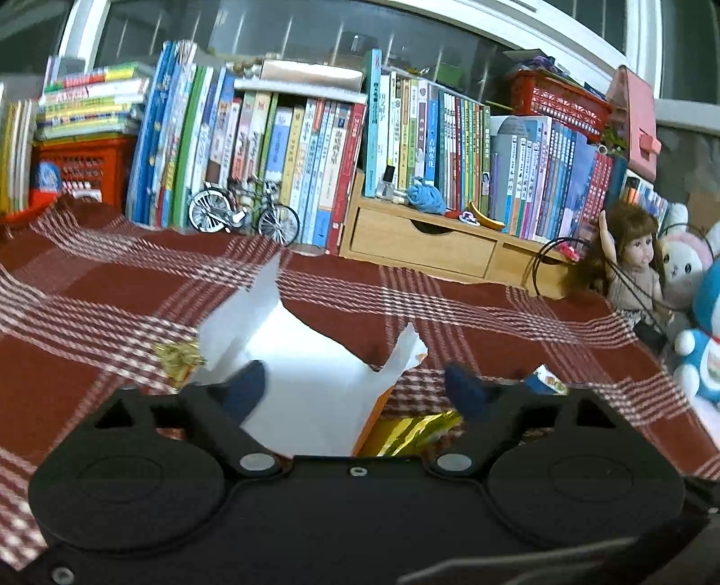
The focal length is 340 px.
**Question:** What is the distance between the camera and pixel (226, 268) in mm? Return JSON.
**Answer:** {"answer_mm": 357}

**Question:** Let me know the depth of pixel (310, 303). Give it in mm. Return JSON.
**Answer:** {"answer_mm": 336}

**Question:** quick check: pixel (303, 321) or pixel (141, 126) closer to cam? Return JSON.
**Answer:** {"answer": "pixel (303, 321)"}

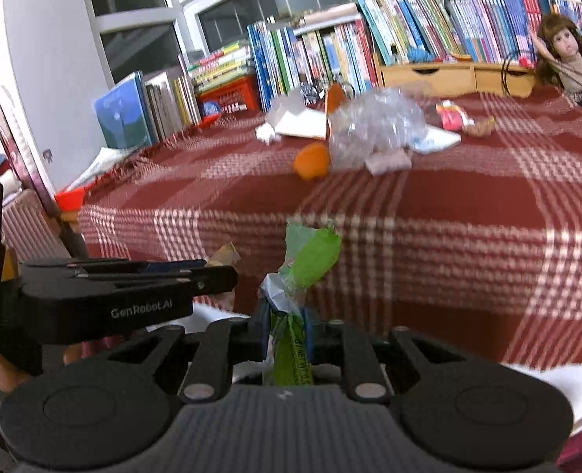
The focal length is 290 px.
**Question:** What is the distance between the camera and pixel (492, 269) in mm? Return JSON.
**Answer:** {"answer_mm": 176}

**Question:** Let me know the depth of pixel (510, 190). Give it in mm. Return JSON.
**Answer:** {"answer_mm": 194}

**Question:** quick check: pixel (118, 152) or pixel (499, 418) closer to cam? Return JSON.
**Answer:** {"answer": "pixel (499, 418)"}

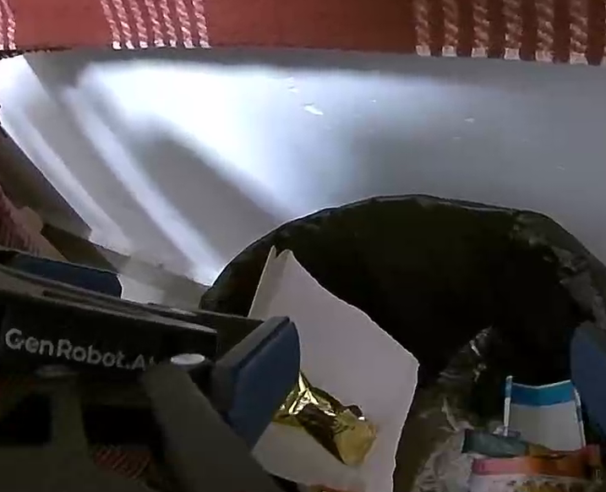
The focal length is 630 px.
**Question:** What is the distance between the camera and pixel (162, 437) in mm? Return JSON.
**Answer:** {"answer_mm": 81}

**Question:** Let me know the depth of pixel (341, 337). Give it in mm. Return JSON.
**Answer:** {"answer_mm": 406}

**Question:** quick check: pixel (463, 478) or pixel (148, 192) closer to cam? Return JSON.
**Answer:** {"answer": "pixel (463, 478)"}

